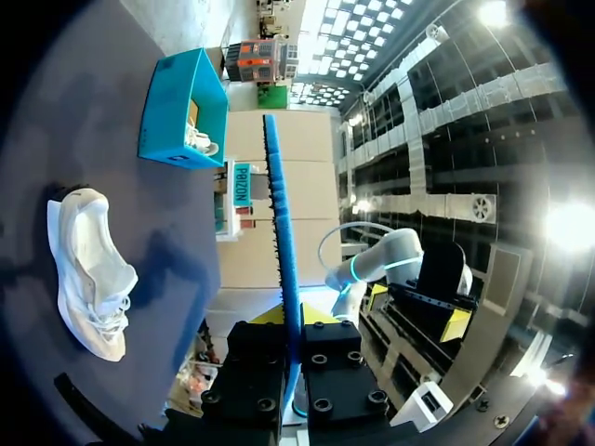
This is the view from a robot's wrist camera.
closer: the surface at (x=403, y=186) or the surface at (x=211, y=308):
The surface at (x=211, y=308)
the surface at (x=329, y=208) depth from viewpoint:
2.44 m
the surface at (x=260, y=68) depth (from camera):
2.83 m
the surface at (x=169, y=326) depth value:
0.45 m
range to the surface at (x=288, y=161):
2.42 m
viewer distance to the surface at (x=138, y=198):
0.36 m
estimated 3D distance, the surface at (x=211, y=308) to the surface at (x=403, y=186):
5.68 m
